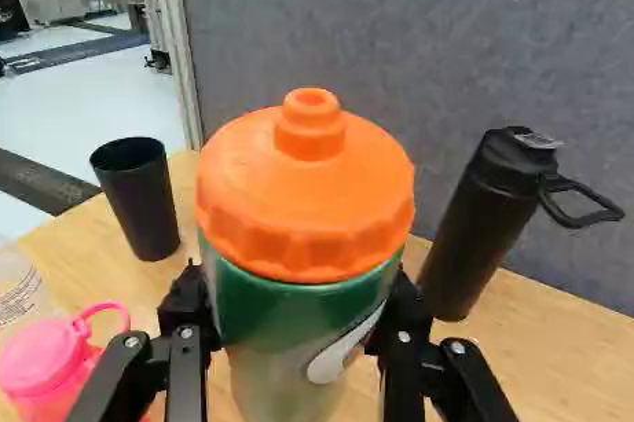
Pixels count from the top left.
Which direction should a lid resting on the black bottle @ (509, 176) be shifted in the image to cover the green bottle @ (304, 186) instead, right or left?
left

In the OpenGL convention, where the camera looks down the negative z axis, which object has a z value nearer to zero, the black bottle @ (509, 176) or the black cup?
the black bottle

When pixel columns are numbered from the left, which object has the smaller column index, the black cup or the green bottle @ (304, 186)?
the black cup

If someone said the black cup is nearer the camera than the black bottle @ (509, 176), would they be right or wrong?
wrong

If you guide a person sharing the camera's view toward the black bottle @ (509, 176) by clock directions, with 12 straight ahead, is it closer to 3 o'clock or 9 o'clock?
3 o'clock

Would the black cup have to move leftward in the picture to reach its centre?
no

